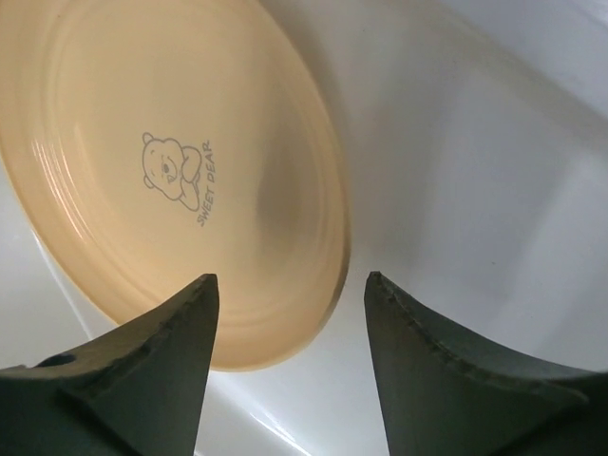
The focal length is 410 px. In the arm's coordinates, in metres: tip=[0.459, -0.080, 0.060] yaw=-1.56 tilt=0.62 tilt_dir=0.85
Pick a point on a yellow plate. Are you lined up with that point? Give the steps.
Yellow plate: at (170, 152)
Where the gripper would land if it went straight down: (330, 240)
Gap right in the picture ≈ -0.083 m
Gap up in the picture ≈ 0.029 m
Picture right, in the arm's axes = (cos(yaw), sin(yaw)) = (cos(-1.56), sin(-1.56)) = (0.011, -1.000)
Picture up, in the arm's axes = (-sin(yaw), cos(yaw)) = (1.000, 0.011)
Move = gap right · picture right + gap up · picture up = -0.083 · (0.011, -1.000) + 0.029 · (1.000, 0.011) = (0.028, 0.083) m
New position = tip + move = (0.459, -0.080) + (0.028, 0.083) = (0.487, 0.003) m
Length of the move = √(0.028² + 0.083²) = 0.088 m
Lined up (within 0.02 m)? 0.088 ≥ 0.02, so no
